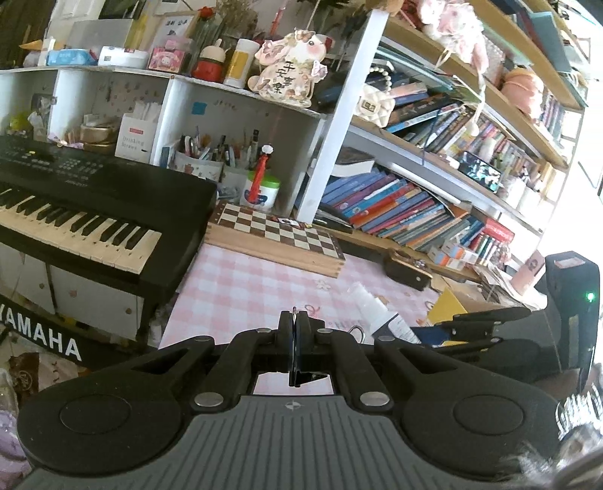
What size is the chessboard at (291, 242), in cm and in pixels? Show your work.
Actual span ≈ 28.4 cm
Opposite edges: (209, 221), (344, 257)
Apparent span = √((344 − 209)² + (257 − 221)²) = 140 px
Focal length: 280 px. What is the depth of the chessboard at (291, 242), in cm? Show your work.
Distance from the camera = focal length × actual span / apparent span = 280 × 28.4 / 140 = 56.8 cm
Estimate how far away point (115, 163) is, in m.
0.563
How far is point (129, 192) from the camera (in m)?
0.507
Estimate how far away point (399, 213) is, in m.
0.787
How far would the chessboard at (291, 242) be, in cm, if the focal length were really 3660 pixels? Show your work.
Distance from the camera = focal length × actual span / apparent span = 3660 × 28.4 / 140 = 742.5 cm
